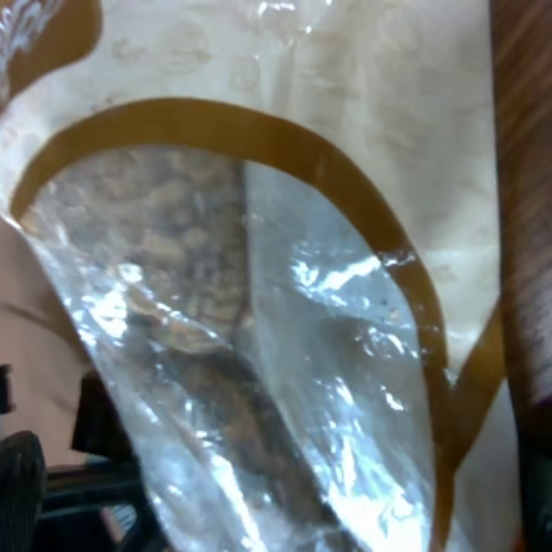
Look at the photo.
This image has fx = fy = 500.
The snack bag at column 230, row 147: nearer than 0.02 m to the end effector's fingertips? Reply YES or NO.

NO

